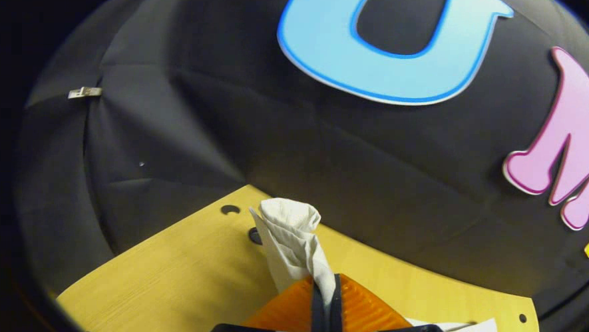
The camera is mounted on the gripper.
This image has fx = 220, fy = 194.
Tell me the distance between the camera and point (391,325). I need it in millimeters. Answer: 60 millimetres
Is point (361,149) in excess of 240 millimetres from the lens? Answer: yes
Which object lies further away from the lens, point (411,57) or point (331,241)? Answer: point (331,241)
